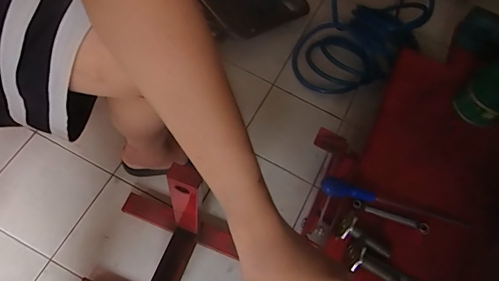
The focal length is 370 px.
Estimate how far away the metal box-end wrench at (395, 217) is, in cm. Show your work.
Edges: (352, 201), (429, 230)
Actual size parallel to the image plane ≈ 14.2 cm
Size in pixels = √((429 − 352)² + (230 − 201)²) = 82 px
Depth = focal length × actual size ÷ size in pixels = 370 × 14.2 ÷ 82 = 64.1 cm
